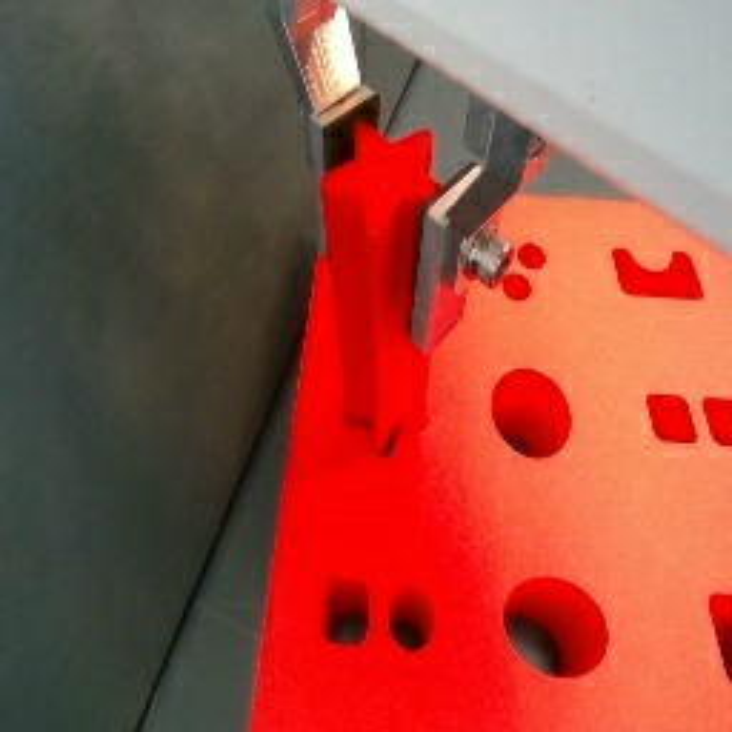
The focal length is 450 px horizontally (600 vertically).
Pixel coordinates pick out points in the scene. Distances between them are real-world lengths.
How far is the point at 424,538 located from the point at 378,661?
0.039m

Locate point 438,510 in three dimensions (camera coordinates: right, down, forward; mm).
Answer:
(34, 44, 187)

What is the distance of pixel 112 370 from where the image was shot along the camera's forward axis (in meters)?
0.205

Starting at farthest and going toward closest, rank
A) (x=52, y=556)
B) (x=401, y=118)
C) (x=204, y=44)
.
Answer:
(x=401, y=118) > (x=204, y=44) > (x=52, y=556)

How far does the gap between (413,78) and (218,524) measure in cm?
33.9

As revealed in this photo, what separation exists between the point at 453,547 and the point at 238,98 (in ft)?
0.749

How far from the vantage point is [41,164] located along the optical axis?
0.195m

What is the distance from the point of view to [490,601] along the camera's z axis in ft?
0.559

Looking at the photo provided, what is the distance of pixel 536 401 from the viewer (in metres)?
0.222

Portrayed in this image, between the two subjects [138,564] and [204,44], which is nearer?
[138,564]

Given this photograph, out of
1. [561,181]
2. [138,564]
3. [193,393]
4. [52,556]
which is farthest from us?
[561,181]

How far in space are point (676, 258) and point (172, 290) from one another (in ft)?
0.888

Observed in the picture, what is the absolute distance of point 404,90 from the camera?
0.399m

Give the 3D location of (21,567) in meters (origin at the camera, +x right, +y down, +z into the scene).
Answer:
(-0.131, 0.058, 0.173)

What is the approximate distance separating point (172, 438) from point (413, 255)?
0.495 feet

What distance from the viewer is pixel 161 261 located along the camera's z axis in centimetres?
22.7

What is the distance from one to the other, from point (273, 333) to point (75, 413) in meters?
0.110

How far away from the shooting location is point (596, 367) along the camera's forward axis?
214mm

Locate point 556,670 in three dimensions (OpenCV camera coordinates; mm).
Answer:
(88, 100, 197)

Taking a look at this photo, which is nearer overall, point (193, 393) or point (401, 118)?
point (193, 393)

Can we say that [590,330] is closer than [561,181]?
Yes

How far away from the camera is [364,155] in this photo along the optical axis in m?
0.128

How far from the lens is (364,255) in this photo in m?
0.124
